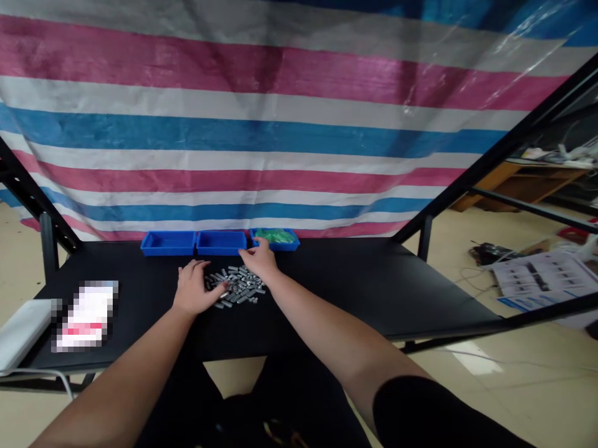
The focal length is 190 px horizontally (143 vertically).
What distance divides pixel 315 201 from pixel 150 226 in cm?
49.7

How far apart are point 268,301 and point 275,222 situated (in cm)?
30.5

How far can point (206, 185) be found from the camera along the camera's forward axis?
0.431 metres

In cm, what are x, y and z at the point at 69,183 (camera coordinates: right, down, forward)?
(-51.2, -12.5, 30.5)

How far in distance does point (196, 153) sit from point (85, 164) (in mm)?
229

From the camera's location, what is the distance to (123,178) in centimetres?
33.4

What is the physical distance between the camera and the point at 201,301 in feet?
1.185

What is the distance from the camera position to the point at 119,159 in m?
0.300

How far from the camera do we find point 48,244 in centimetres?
32.6

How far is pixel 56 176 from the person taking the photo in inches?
11.64

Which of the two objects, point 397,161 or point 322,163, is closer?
point 322,163

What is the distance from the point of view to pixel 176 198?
0.426m

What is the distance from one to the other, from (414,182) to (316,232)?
1.154 ft

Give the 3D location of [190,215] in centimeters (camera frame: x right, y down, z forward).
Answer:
(-30.2, -3.2, 49.4)

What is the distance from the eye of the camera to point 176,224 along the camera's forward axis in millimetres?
499

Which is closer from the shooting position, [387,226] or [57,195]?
[57,195]

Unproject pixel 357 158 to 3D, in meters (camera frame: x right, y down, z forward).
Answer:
(0.134, -0.215, 0.558)

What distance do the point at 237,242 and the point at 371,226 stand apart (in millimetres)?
531

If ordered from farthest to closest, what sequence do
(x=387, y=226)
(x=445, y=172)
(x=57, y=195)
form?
(x=387, y=226), (x=445, y=172), (x=57, y=195)

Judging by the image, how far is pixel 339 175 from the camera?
22.64 inches

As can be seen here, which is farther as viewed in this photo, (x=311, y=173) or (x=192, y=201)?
(x=311, y=173)

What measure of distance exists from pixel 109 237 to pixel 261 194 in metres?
0.513

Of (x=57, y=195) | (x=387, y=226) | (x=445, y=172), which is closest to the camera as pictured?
(x=57, y=195)
